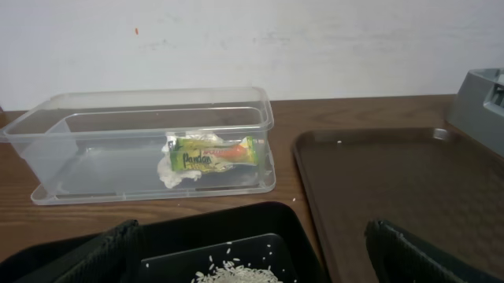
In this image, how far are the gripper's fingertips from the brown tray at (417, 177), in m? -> I'd put it at 0.365 m.
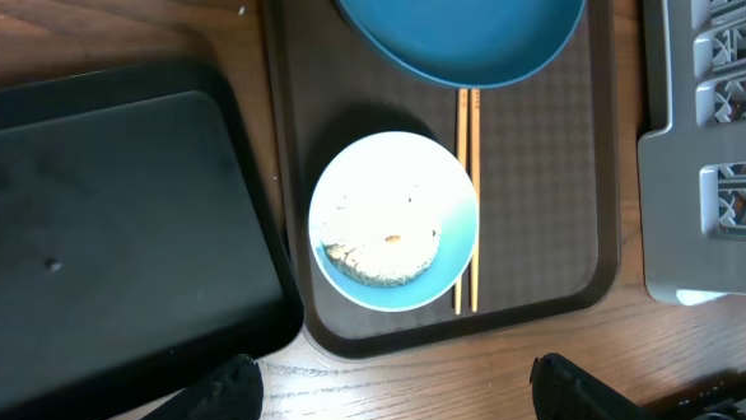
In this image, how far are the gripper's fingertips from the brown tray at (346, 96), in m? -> I'd put it at 0.255 m.
